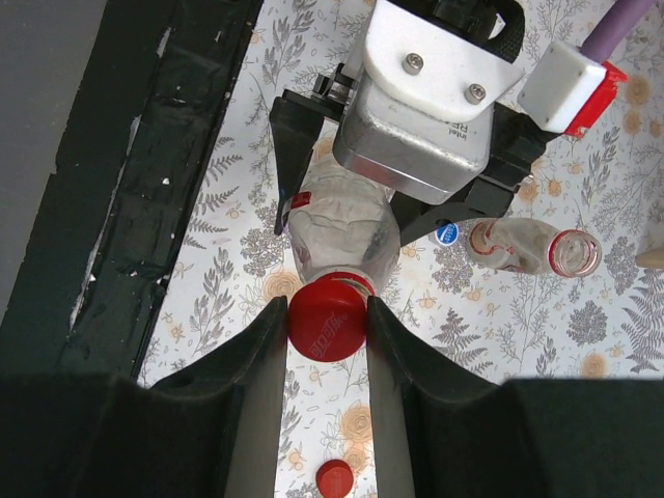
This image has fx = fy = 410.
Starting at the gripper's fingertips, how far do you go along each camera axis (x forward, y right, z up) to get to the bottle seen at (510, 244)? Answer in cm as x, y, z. (24.8, 17.6, 2.8)
